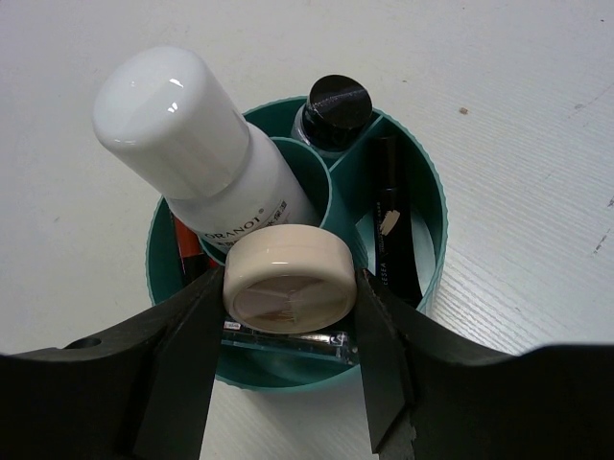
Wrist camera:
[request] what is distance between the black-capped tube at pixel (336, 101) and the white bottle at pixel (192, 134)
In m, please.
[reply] 0.090
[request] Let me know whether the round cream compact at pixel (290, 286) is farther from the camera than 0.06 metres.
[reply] Yes
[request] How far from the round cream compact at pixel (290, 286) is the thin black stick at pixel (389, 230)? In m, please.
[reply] 0.074
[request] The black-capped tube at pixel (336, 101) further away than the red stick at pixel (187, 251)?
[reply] No
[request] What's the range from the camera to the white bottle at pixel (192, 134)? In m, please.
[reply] 0.096
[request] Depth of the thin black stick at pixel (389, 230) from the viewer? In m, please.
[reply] 0.188
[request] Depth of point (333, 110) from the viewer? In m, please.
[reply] 0.167
